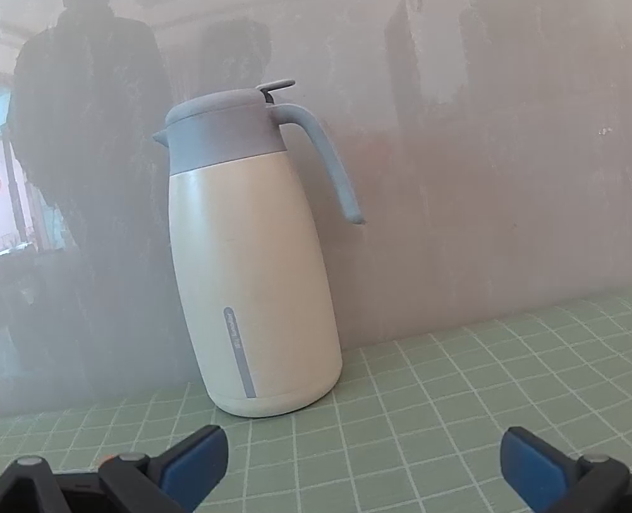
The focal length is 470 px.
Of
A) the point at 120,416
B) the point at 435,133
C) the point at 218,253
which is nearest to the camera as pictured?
the point at 218,253

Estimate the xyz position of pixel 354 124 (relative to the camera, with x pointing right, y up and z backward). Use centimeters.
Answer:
(3.7, 13.5, -46.8)

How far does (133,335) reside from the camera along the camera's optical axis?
0.497 metres

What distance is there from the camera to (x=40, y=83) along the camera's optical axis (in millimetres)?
445

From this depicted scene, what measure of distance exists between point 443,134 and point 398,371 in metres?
0.249

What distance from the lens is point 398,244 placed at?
0.489 metres

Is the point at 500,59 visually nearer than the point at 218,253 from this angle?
No

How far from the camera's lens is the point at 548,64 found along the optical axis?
0.460 meters

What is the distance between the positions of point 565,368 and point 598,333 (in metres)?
0.079

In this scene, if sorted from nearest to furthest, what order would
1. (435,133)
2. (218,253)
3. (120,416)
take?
(218,253)
(120,416)
(435,133)

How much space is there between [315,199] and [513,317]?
245mm

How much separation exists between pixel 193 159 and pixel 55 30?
0.288 m

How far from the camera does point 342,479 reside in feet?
0.938

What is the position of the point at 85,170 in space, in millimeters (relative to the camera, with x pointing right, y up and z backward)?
(-252, 99, -466)

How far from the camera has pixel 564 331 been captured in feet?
1.380

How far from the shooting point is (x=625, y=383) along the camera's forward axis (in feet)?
1.016

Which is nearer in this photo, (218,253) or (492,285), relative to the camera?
(218,253)

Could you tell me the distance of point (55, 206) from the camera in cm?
47.1

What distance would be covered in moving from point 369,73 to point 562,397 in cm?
35.7

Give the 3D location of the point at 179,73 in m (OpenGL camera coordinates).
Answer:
(-0.144, 0.193, -0.453)

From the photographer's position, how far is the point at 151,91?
1.494 ft

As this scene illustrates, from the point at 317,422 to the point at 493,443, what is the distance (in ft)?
0.466

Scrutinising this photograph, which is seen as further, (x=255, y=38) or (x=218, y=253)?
(x=255, y=38)
